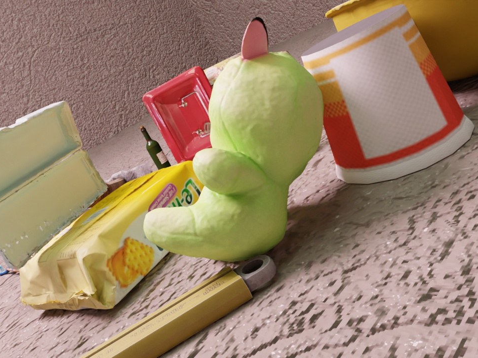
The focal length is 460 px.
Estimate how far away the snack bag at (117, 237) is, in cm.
53.6
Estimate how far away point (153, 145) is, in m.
0.830
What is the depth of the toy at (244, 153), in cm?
37.7
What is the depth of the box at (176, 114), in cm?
85.9
